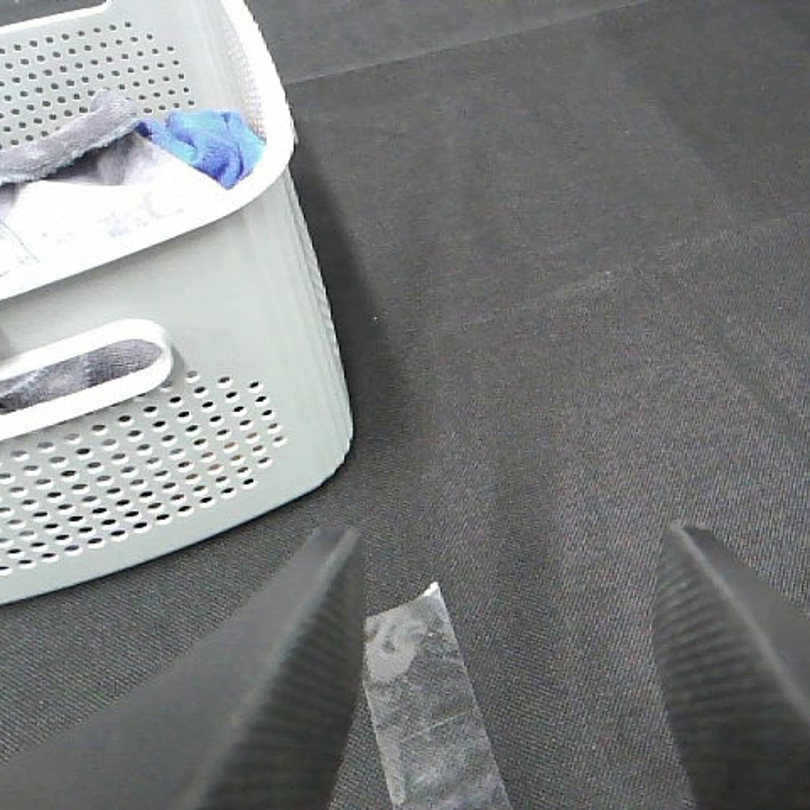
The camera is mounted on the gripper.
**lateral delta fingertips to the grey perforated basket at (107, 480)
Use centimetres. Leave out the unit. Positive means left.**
+16.9

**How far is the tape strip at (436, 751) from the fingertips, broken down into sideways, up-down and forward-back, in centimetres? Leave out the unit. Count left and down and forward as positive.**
[+2.7, +20.7, +17.5]

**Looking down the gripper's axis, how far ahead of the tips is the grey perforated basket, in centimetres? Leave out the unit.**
22.2

